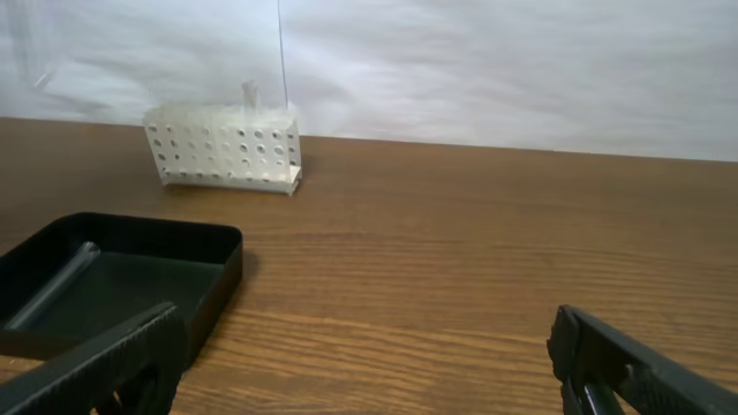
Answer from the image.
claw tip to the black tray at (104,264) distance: 36.0 cm
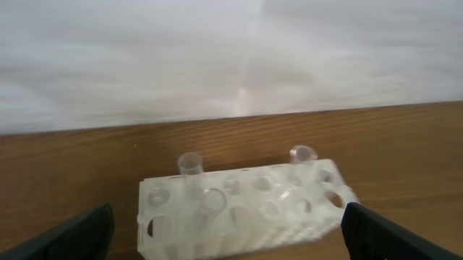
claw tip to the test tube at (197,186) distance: 10.4 cm
